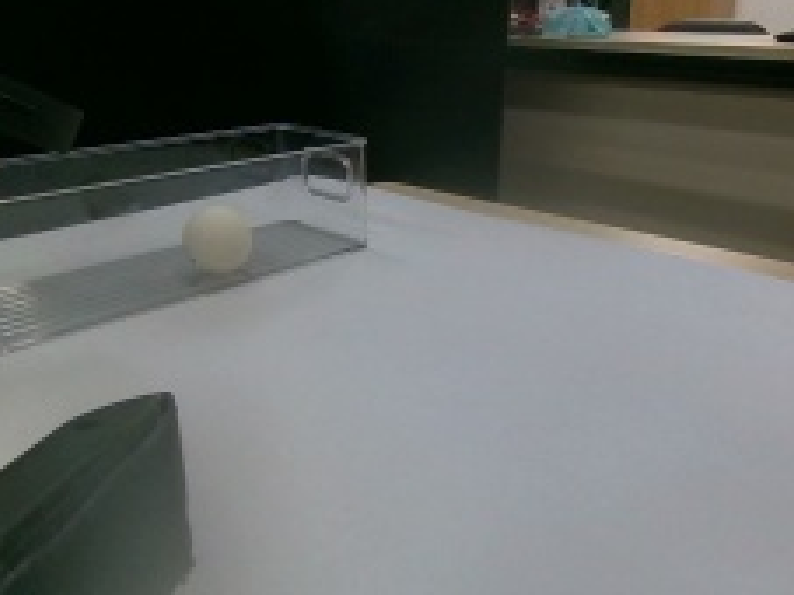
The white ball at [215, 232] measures 3.8 centimeters across.
